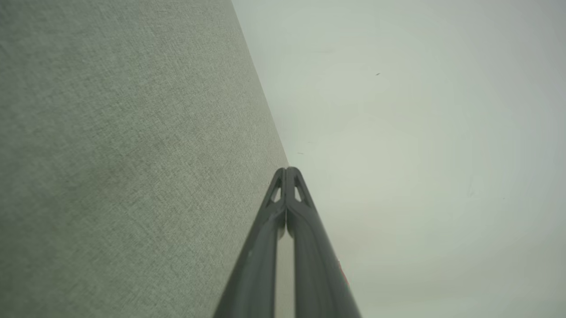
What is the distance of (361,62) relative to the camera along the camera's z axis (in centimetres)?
40.5

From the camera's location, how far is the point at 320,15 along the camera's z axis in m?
0.382

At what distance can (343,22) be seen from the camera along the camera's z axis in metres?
0.382
